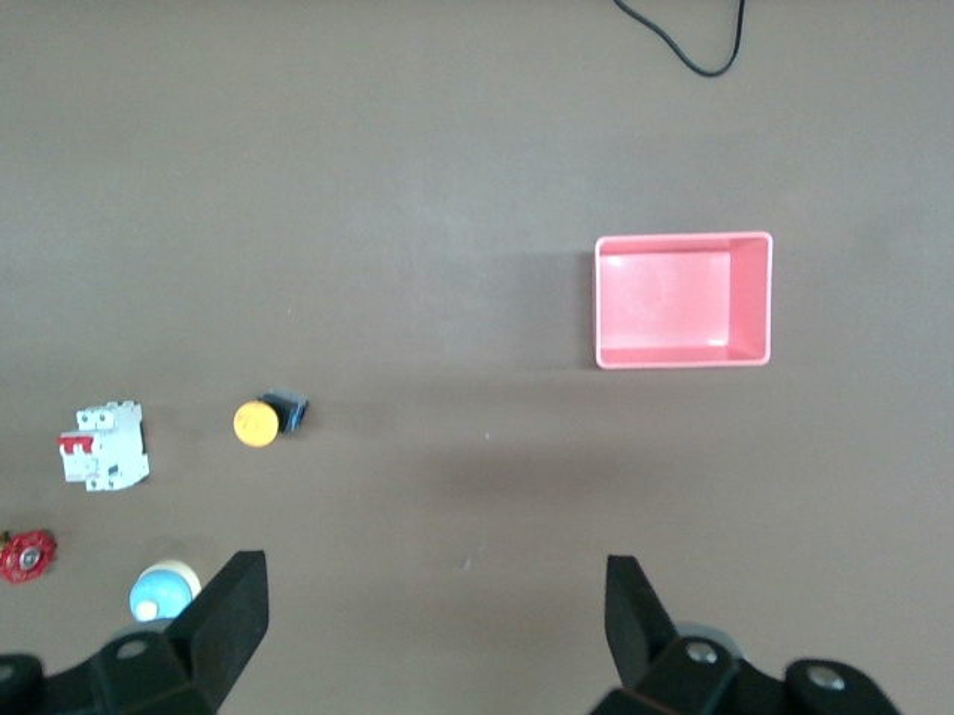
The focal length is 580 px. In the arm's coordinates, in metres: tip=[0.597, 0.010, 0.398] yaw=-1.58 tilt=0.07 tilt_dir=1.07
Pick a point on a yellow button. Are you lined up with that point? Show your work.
Yellow button: pixel (264, 422)
Where the gripper would land: (490, 386)
Gap right in the picture ≈ -0.192 m
Gap up in the picture ≈ -0.019 m
Picture right, in the arm's axes = (cos(yaw), sin(yaw)) = (cos(-1.58), sin(-1.58)) = (-0.009, -1.000)
Picture up, in the arm's axes = (-sin(yaw), cos(yaw)) = (1.000, -0.009)
Move = gap right * picture right + gap up * picture up = -0.192 * (-0.009, -1.000) + (-0.019) * (1.000, -0.009) = (-0.017, 0.192) m
Goal = tip + move = (0.597, 0.010) + (-0.017, 0.192) = (0.580, 0.202) m
Length of the move = sqrt((-0.017)^2 + 0.192^2) = 0.193 m
Lined up (within 0.02 m)? 0.193 >= 0.02, so no
